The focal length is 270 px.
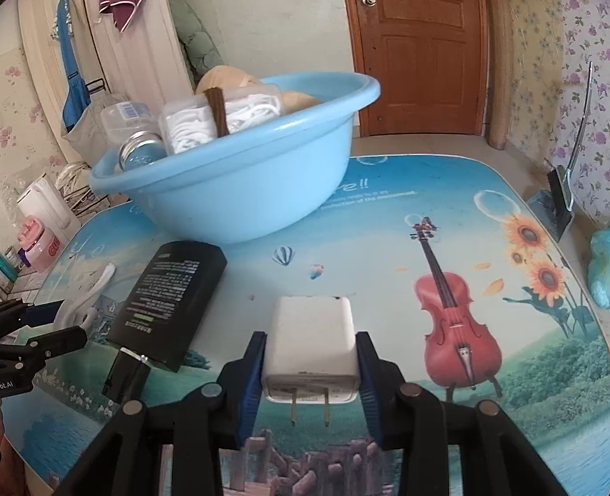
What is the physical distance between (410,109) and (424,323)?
1685 millimetres

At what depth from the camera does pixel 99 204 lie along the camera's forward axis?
2.206ft

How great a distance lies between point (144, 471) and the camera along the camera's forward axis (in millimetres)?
42

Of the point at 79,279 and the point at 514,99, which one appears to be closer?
the point at 79,279

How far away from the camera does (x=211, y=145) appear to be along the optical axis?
0.110 metres

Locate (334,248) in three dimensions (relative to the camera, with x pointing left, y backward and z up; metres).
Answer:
(-0.021, -0.185, 0.000)

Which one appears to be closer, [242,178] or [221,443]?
[221,443]

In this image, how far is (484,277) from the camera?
0.479 feet

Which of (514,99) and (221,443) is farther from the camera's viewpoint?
(514,99)

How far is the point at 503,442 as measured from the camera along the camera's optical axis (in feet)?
0.144

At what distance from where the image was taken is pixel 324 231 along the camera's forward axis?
20.0 cm

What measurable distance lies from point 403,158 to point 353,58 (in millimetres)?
1372

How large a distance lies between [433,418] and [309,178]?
5.89 inches

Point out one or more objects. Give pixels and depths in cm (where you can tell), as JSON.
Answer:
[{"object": "brown panelled wooden door", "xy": [420, 54], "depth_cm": 116.6}, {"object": "pale plastered wall", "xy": [261, 18]}, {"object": "table", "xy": [534, 411]}]

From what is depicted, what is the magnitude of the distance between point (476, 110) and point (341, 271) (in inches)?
74.25

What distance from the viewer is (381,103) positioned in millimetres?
1421

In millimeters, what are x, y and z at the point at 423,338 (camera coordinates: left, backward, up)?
(-62, -127, -47)

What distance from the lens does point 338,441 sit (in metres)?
0.097
